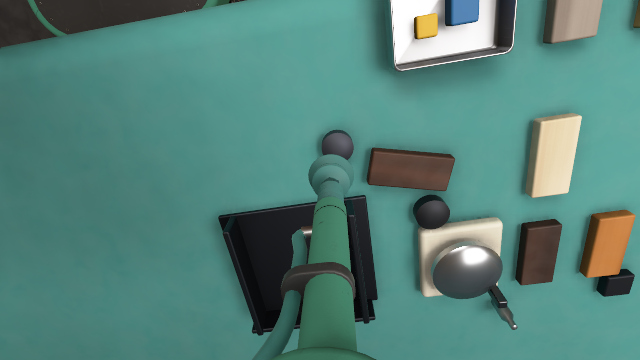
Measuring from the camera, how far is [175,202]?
470 millimetres

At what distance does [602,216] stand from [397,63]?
377mm

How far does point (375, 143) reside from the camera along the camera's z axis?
430mm

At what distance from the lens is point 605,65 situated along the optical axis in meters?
0.387

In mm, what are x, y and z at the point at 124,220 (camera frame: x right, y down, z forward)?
(-295, 61, 484)

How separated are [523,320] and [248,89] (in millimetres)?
600

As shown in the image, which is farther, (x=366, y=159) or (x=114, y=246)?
(x=114, y=246)

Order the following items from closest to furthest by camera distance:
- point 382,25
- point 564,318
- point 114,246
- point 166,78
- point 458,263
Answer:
point 382,25
point 166,78
point 458,263
point 114,246
point 564,318

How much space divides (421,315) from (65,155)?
0.606 metres

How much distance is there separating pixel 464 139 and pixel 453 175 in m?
0.053

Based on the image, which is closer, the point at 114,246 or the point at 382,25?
the point at 382,25

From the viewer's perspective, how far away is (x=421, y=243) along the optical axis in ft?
1.559

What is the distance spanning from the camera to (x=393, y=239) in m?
0.495

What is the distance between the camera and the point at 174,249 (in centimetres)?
50.6

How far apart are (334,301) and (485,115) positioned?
0.394m

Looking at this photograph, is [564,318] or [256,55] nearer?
[256,55]

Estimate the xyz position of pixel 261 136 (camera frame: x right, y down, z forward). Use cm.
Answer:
(-7.8, -5.8, 42.7)

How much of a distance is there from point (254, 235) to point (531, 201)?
410mm

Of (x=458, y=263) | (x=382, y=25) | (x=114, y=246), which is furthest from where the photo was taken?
(x=114, y=246)

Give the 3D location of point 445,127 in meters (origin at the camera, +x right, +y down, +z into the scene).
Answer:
(0.165, -0.069, 0.421)

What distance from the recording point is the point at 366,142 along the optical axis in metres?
0.430

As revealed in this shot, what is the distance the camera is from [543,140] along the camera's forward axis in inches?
16.09

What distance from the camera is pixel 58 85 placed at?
401 millimetres
